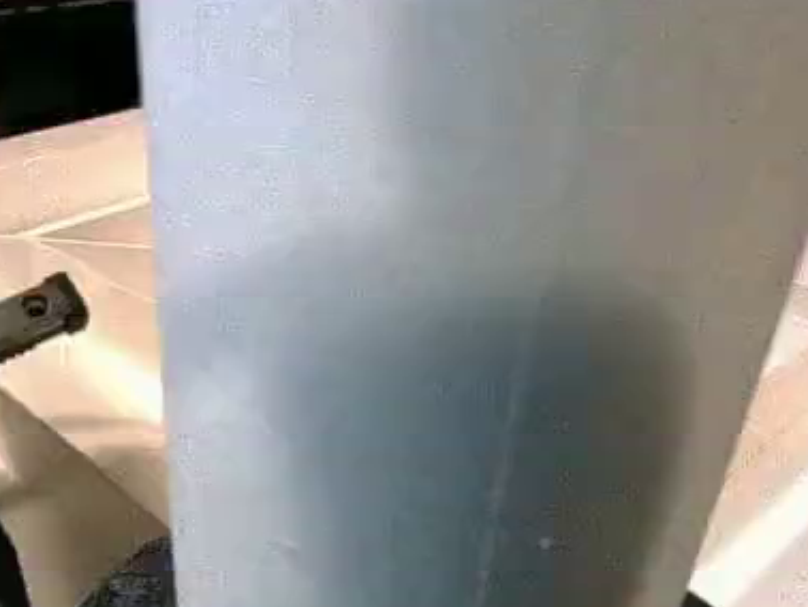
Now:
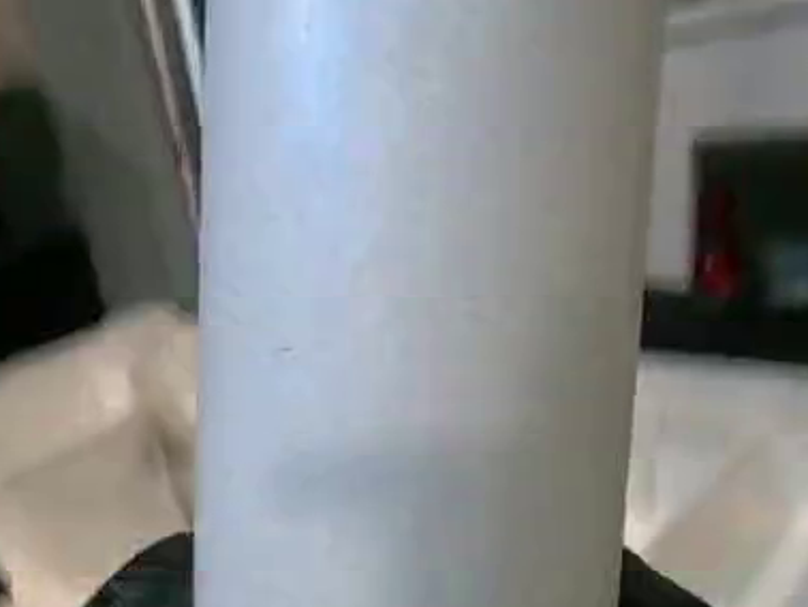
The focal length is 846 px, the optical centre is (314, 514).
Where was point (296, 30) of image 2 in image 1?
moved
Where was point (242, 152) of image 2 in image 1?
moved
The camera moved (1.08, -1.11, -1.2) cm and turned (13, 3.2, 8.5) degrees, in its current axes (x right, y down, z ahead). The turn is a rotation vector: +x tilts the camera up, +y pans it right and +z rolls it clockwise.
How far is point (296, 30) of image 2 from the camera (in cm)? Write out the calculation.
Match in image 1: it moved, so can't triangulate
Estimated depth ≈ 6.3 cm
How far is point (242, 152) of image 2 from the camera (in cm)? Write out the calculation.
Match in image 1: it moved, so can't triangulate
Estimated depth ≈ 6.8 cm
